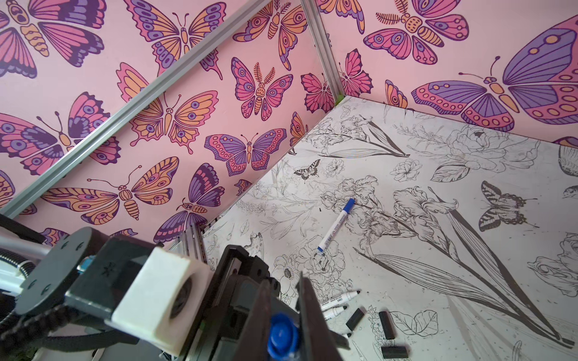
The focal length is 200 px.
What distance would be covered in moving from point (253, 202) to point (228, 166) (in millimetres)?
161

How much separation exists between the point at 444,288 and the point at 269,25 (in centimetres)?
71.6

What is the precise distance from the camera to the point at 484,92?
1.359 ft

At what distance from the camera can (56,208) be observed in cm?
54.7

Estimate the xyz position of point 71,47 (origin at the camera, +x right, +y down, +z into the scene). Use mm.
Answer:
(-465, -264, 445)

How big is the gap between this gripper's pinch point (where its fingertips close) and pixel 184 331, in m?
0.051

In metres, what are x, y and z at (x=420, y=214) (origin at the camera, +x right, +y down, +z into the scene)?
(0.270, 0.073, 0.401)

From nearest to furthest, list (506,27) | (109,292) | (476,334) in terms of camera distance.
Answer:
(109,292) → (476,334) → (506,27)

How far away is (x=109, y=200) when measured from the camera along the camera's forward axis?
598mm

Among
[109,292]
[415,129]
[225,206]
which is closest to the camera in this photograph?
[109,292]

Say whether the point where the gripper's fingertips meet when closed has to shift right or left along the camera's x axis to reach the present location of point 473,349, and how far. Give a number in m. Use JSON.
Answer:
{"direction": "right", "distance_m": 0.257}

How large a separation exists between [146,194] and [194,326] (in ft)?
2.025

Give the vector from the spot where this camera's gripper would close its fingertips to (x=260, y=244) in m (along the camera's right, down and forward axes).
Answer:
(-0.060, 0.125, 0.458)

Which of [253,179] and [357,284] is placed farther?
[253,179]

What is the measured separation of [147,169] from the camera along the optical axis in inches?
24.01

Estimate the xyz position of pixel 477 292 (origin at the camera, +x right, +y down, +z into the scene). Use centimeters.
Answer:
(28.9, 16.2, 30.2)

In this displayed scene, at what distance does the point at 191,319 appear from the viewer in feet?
0.339

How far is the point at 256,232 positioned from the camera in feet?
1.912

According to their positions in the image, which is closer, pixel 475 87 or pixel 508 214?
pixel 508 214

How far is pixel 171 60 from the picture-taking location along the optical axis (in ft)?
1.749

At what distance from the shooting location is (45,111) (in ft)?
1.528

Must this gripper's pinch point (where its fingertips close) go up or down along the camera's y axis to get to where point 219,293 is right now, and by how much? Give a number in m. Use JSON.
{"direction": "down", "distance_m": 0.034}

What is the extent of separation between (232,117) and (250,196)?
253 millimetres

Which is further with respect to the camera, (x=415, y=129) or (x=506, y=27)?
(x=415, y=129)

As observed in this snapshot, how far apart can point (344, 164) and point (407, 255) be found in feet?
0.865

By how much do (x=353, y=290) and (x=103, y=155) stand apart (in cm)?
68.6

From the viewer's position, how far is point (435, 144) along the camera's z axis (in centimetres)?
47.0
